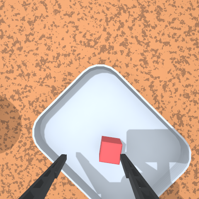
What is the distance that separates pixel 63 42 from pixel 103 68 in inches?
2.61

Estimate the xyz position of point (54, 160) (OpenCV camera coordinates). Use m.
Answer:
(-0.057, 0.077, 0.156)

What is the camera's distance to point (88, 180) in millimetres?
172

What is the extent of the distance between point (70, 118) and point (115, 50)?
0.369ft

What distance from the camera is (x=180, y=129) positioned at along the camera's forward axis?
0.568 feet

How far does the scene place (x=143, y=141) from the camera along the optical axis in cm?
17.1

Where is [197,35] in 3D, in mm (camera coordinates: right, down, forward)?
(133, -87, 170)

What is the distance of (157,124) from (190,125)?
0.047 metres

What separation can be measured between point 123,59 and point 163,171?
0.163 metres

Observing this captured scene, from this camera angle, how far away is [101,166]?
0.171 meters

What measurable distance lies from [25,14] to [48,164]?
8.25 inches

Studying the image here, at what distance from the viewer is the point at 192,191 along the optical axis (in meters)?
0.175

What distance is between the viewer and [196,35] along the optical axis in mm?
170

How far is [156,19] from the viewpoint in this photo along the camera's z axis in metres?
0.170

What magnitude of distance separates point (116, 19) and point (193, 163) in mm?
225

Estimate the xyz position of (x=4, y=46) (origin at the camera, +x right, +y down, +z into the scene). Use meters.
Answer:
(-0.131, -0.073, 0.171)

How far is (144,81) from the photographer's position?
0.172 metres

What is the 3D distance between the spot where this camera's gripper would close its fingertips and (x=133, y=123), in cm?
6.8

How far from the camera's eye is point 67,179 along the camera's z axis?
17.5cm
